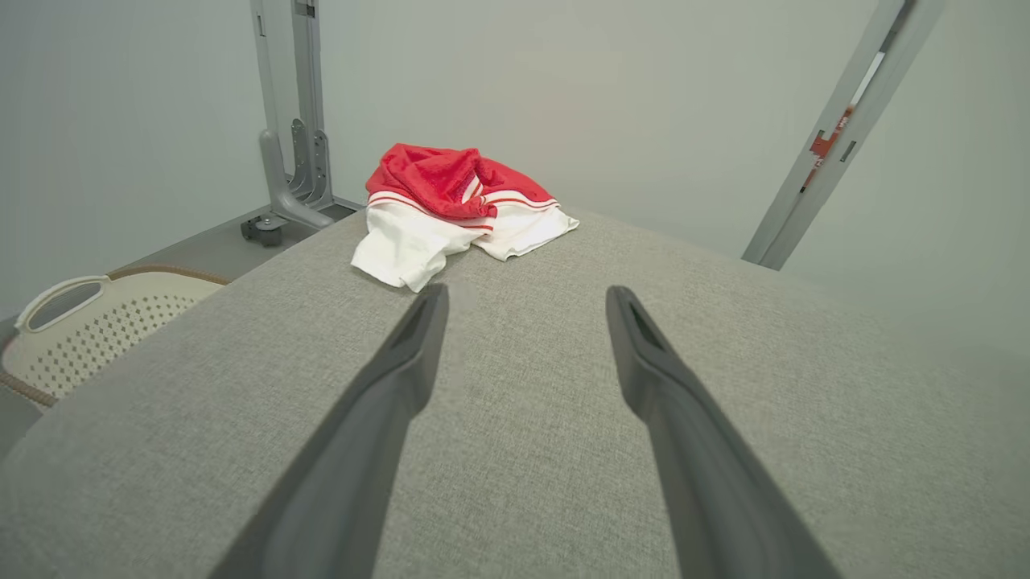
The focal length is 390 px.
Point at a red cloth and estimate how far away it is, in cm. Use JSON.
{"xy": [427, 174], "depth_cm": 39.3}
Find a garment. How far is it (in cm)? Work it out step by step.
Pixel: (467, 214)
Endpoints: (368, 205), (551, 240)
Span in pixels = sqrt((551 - 368)^2 + (240 - 205)^2) = 186 px
True span: about 17.5 cm
Depth = focal length * true span / span in pixels = 390 * 17.5 / 186 = 36.7 cm
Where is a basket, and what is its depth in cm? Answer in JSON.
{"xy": [98, 312], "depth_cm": 52.4}
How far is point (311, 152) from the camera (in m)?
0.897
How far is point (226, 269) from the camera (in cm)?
78.3
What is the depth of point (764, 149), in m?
0.652
